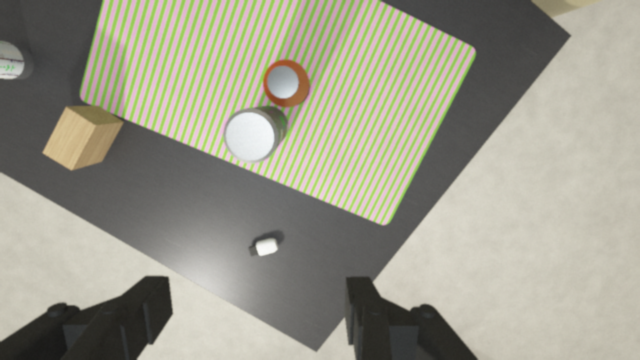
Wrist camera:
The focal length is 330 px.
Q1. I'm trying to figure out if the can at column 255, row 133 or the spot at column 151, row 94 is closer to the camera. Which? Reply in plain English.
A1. Weighing the can at column 255, row 133 against the spot at column 151, row 94 for camera distance, the nearer is the can at column 255, row 133.

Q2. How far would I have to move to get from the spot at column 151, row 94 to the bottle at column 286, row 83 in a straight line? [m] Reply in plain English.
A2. The Euclidean distance from the spot at column 151, row 94 to the bottle at column 286, row 83 measures 0.220m.

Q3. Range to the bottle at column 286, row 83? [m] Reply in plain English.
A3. Looking through the camera, the bottle at column 286, row 83 is about 0.317m away.

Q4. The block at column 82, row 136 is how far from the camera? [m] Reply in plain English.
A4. The picture puts the block at column 82, row 136 at a depth of 0.383m.

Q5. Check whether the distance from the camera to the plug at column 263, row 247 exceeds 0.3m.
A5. yes

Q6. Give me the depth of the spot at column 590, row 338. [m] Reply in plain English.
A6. Relative to the camera, the spot at column 590, row 338 sits at a depth of 1.574m.

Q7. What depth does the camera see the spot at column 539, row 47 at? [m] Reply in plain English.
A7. The spot at column 539, row 47 appears at a camera distance of 0.422m.

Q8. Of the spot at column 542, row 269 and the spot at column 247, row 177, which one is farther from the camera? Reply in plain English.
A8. Of the spot at column 247, row 177 and the spot at column 542, row 269, the more remote from the camera is the spot at column 542, row 269.

